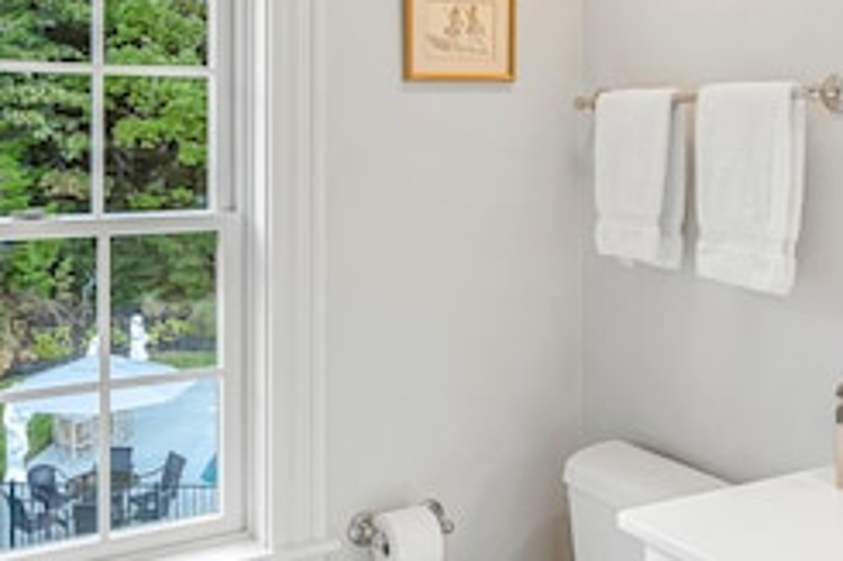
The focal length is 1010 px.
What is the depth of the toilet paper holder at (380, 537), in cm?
202.7
